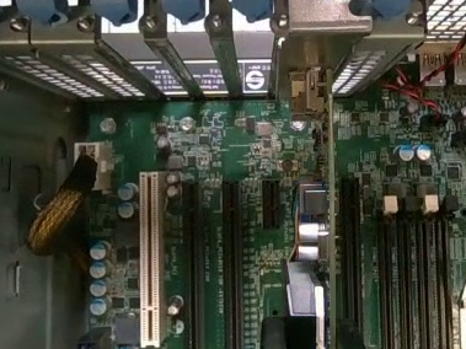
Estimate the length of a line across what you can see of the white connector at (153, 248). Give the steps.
Actual size ≈ 8.6 cm
Opposite edges: (153, 171), (153, 345)
Size in pixels = 345 - 171 = 174 px
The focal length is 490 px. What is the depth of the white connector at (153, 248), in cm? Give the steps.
Depth = focal length × actual size / size in pixels = 490 × 8.6 / 174 = 24.2 cm
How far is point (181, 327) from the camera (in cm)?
24.9
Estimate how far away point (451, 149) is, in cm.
26.1
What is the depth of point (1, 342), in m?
0.181
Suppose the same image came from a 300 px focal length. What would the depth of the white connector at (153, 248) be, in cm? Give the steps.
Depth = focal length × actual size / size in pixels = 300 × 8.6 / 174 = 14.8 cm
